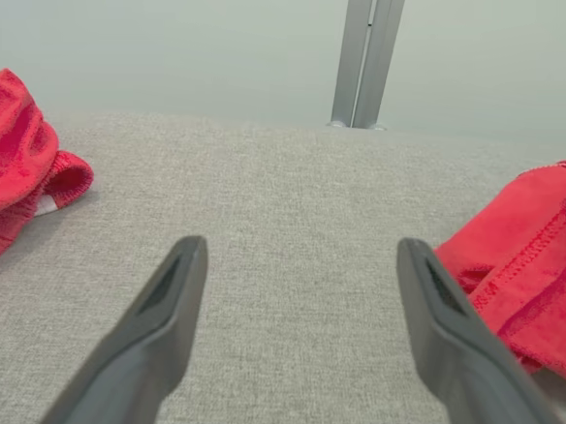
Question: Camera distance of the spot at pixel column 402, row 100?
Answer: 72.1 cm

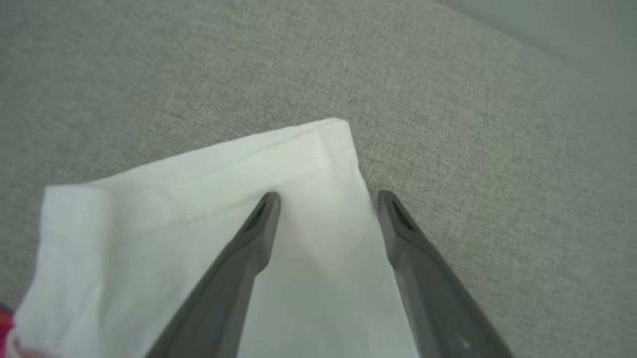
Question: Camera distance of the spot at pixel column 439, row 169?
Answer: 13.2 cm

